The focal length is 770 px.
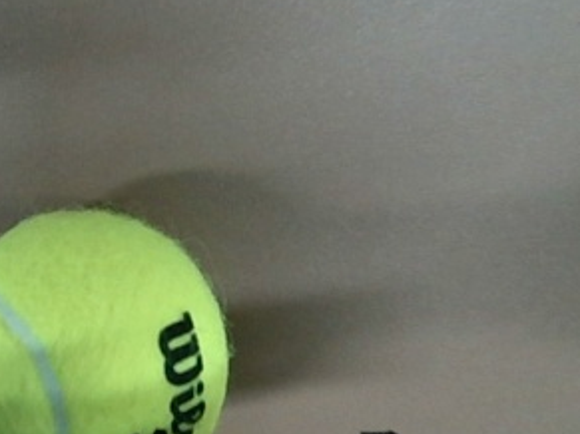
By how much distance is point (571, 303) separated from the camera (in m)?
0.221

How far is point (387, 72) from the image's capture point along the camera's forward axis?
19.3 centimetres

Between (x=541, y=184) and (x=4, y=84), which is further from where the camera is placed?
(x=541, y=184)

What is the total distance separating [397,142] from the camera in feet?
0.654

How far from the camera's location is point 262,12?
7.24 inches

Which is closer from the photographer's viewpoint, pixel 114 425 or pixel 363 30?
pixel 114 425

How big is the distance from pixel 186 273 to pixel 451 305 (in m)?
0.083

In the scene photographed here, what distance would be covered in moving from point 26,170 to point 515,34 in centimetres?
12.5

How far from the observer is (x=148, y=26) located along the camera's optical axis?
0.595 ft

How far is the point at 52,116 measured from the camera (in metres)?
0.185

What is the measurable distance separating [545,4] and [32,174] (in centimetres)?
13.3

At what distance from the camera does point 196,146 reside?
0.193 m

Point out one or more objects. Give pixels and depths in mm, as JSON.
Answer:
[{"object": "yellow-green ball", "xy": [74, 361], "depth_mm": 143}]

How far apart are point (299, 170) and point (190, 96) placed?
0.034 m

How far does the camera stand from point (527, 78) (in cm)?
19.9

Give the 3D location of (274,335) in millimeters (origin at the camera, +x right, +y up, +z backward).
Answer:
(-5, -32, -213)

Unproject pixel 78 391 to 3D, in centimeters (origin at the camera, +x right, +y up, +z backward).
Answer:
(-4.0, -3.3, -14.2)

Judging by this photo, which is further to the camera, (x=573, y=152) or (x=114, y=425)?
(x=573, y=152)
